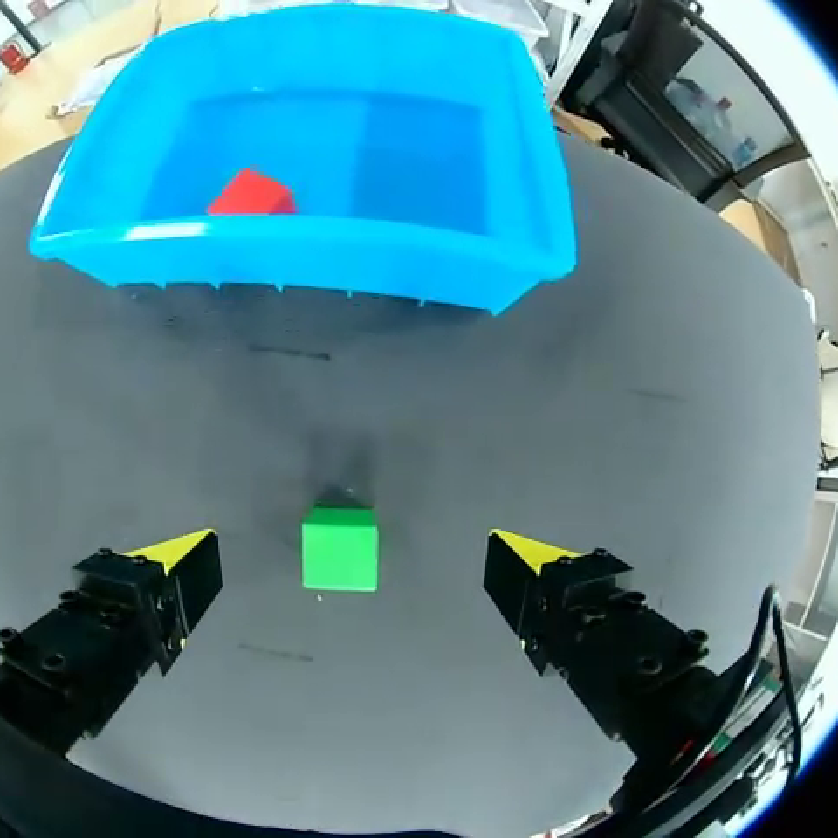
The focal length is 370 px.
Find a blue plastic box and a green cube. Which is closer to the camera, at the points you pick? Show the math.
Blue plastic box: pixel (402, 123), depth ≈ 17.4 cm
Green cube: pixel (341, 533), depth ≈ 13.7 cm
Comparison: 13.7 < 17.4
Closer: green cube
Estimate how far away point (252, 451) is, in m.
0.166
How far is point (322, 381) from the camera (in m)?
0.168
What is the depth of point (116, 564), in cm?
6.1
